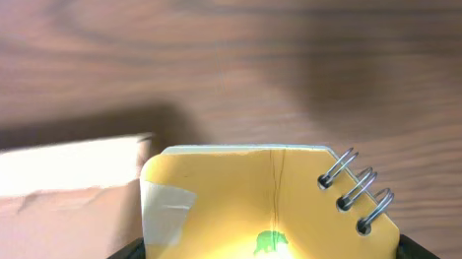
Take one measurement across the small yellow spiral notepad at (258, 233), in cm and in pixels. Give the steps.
Physical span: about 7.2 cm
Edges: (144, 233), (398, 234)
Span in pixels = sqrt((398 - 144)^2 + (234 - 233)^2) = 254 px
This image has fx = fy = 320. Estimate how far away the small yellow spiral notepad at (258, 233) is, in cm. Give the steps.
Depth = focal length * physical span / span in pixels = 320 * 7.2 / 254 = 9.1 cm
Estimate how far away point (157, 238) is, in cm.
8.9
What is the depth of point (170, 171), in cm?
9.3
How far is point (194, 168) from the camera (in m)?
0.09
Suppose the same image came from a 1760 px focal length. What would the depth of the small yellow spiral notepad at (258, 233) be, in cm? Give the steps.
Depth = focal length * physical span / span in pixels = 1760 * 7.2 / 254 = 49.9 cm
